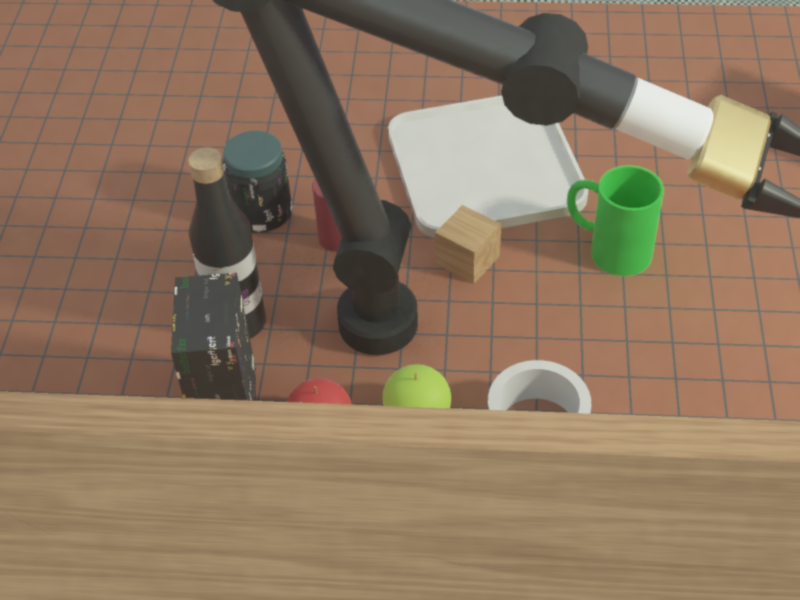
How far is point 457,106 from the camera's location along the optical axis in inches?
59.93

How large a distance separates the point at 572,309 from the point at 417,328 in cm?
16.5

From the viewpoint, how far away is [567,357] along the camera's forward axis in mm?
1284

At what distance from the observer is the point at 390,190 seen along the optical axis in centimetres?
145.1

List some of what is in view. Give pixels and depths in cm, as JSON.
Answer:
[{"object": "jar", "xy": [258, 179], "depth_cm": 135.0}, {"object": "box", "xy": [212, 339], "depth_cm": 112.1}]

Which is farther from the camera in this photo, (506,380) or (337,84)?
(337,84)

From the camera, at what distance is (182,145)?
1513 millimetres

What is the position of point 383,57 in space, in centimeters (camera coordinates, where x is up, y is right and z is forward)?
(30.9, -2.1, 160.9)

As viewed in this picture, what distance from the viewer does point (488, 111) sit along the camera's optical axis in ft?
5.019

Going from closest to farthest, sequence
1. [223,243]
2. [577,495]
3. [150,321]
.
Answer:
[577,495]
[223,243]
[150,321]

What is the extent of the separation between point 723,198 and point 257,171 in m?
0.523

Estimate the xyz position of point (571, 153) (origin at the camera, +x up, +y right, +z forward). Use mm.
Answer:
(169, 198, 1460)

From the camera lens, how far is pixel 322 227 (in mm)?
1366

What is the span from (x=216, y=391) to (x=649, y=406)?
42.2 centimetres

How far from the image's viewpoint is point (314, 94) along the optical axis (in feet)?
3.510

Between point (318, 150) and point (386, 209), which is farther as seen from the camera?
point (386, 209)

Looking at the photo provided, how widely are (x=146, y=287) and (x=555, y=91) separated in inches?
21.78

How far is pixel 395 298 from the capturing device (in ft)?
4.148
